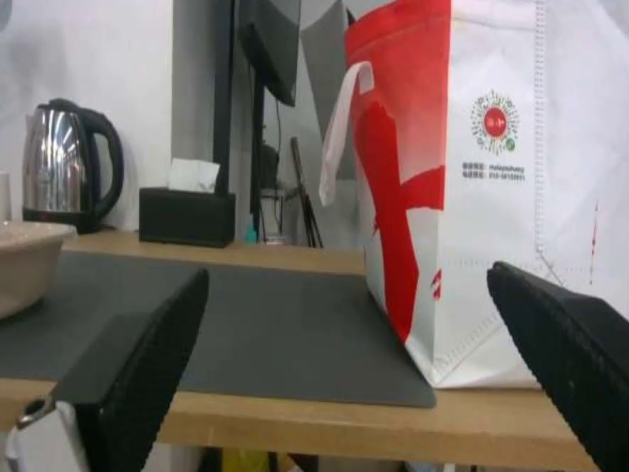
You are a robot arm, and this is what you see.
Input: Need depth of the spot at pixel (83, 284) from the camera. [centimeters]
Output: 49.8 centimeters
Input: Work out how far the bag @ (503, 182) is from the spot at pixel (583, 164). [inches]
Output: 2.9 inches
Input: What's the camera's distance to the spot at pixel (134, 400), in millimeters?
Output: 78 millimeters
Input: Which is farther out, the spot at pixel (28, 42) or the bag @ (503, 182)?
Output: The spot at pixel (28, 42)
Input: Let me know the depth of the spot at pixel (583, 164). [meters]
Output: 0.301 meters
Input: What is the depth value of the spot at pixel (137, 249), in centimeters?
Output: 72.5 centimeters
